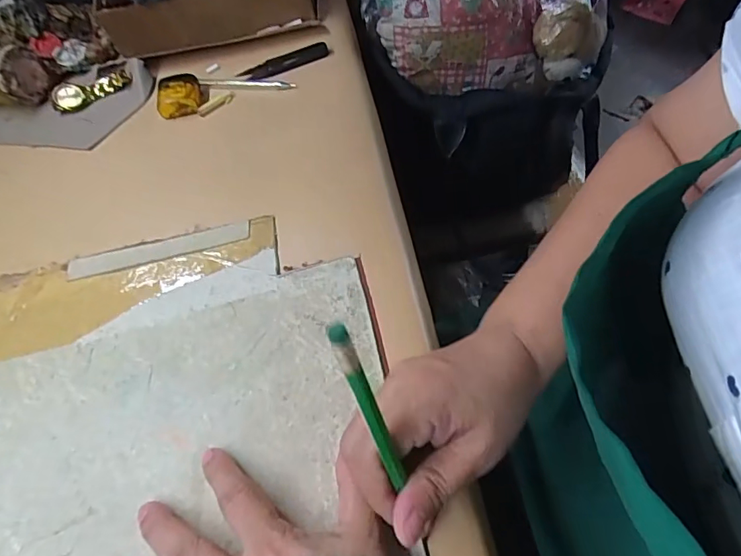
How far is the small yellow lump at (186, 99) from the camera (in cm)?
47.8
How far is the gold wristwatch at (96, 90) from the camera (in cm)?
49.6
